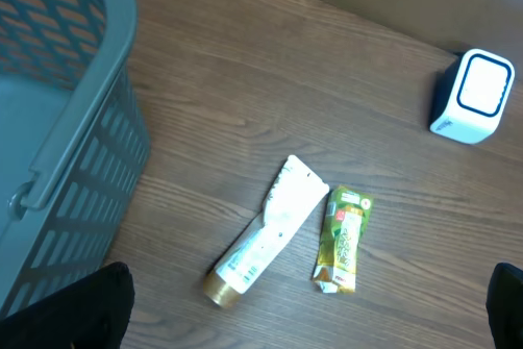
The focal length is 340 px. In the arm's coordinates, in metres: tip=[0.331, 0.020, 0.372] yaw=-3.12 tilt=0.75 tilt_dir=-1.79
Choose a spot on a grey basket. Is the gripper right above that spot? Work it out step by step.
Grey basket: at (58, 134)
Going straight down, the gripper lands at: (244, 260)
Error right in the picture: about -0.121 m
Error up in the picture: about 0.073 m
Picture right, in the arm's axes = (cos(yaw), sin(yaw)) = (cos(-3.12), sin(-3.12)) = (-1.000, -0.022)
Picture up, in the arm's axes = (-sin(yaw), cos(yaw)) = (0.022, -1.000)
Move = error right * picture right + error up * picture up = -0.121 * (-1.000, -0.022) + 0.073 * (0.022, -1.000) = (0.123, -0.070) m
New position = tip + move = (0.331, 0.020) + (0.123, -0.070) = (0.454, -0.050) m
Distance to move = sqrt(0.123^2 + (-0.070)^2) = 0.142 m
Lined up (within 0.02 m)? 0.142 >= 0.02, so no
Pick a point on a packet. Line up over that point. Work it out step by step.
Packet: at (350, 203)
Going straight down, the gripper lands at: (244, 260)
Error right in the picture: about 0.137 m
Error up in the picture: about 0.075 m
Picture right, in the arm's axes = (cos(yaw), sin(yaw)) = (cos(-3.12), sin(-3.12)) = (-1.000, -0.022)
Picture up, in the arm's axes = (-sin(yaw), cos(yaw)) = (0.022, -1.000)
Move = error right * picture right + error up * picture up = 0.137 * (-1.000, -0.022) + 0.075 * (0.022, -1.000) = (-0.135, -0.078) m
New position = tip + move = (0.331, 0.020) + (-0.135, -0.078) = (0.196, -0.058) m
Distance to move = sqrt((-0.135)^2 + (-0.078)^2) = 0.156 m
Lined up already (within 0.02 m)? 0.156 >= 0.02, so no
